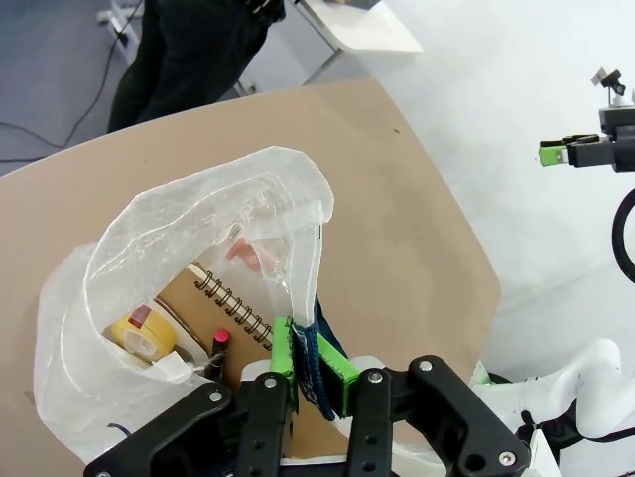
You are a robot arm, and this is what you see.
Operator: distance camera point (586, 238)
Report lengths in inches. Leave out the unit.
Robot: 41.2
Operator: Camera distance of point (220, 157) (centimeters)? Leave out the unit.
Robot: 42.0
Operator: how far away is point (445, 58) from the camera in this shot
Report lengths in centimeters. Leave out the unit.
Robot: 115.9
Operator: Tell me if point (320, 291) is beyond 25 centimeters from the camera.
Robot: Yes.
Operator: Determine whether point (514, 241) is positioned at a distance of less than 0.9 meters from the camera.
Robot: No.
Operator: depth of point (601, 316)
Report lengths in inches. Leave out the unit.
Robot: 42.1
